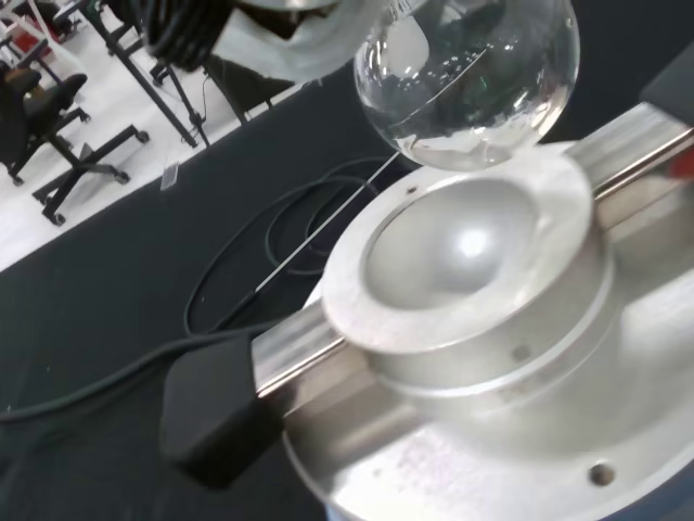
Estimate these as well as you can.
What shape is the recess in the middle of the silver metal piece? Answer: A rounded, bowl-like hollow
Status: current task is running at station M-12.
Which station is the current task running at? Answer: The current task is running at station M-12.
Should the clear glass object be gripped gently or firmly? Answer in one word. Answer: Gently
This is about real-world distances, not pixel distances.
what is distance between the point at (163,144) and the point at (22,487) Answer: about 3.454 meters
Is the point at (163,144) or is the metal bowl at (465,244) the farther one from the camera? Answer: the point at (163,144)
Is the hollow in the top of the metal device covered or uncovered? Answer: The hollow is uncovered.
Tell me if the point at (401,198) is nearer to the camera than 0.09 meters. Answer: no
